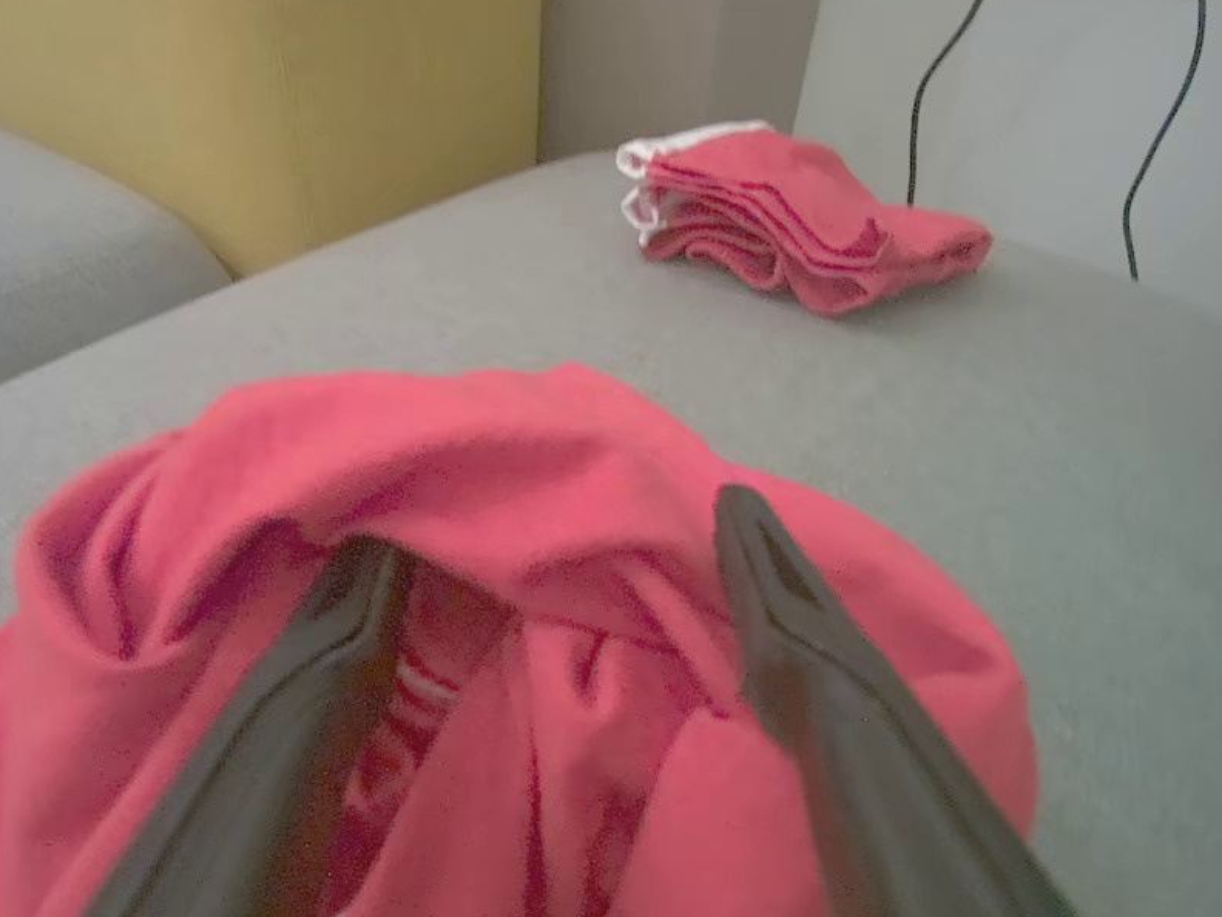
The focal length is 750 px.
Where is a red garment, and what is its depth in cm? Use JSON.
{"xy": [750, 203], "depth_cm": 35.0}
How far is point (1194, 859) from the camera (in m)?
0.188
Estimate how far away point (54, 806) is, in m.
0.086
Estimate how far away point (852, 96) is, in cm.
78.9
